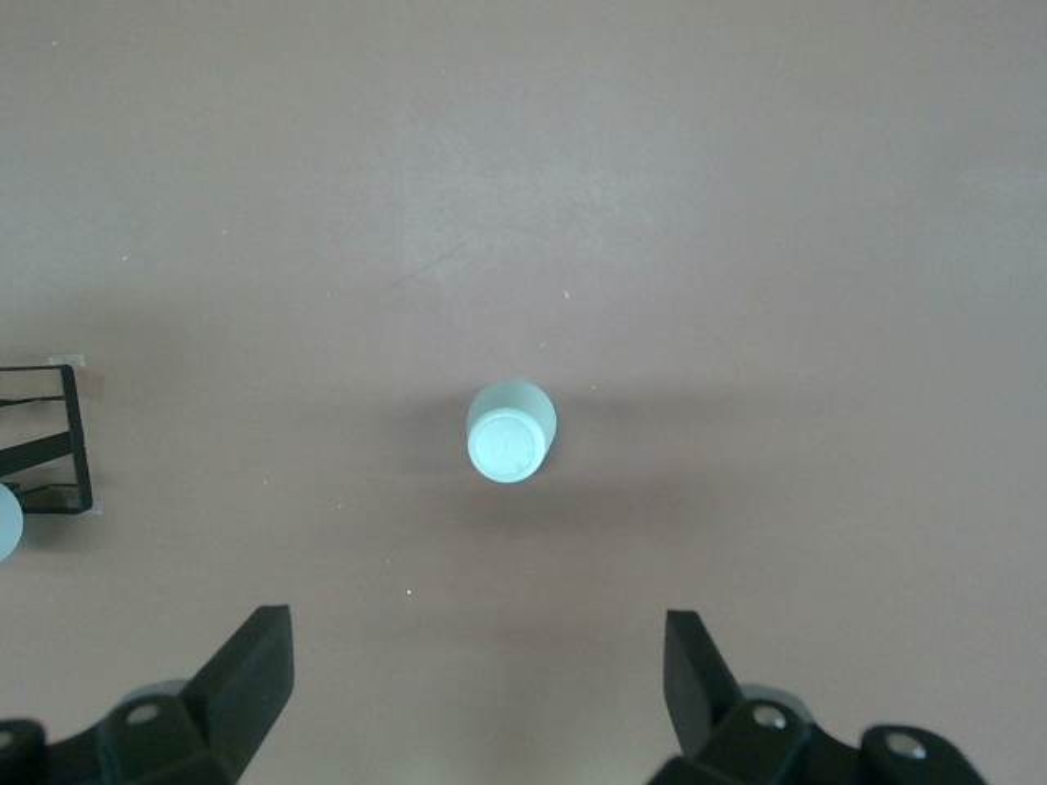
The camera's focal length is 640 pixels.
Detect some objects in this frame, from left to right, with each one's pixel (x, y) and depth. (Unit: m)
1. light blue cup: [10, 511]; 0.486 m
2. black metal rack: [76, 496]; 0.557 m
3. light blue cup: [511, 424]; 0.454 m

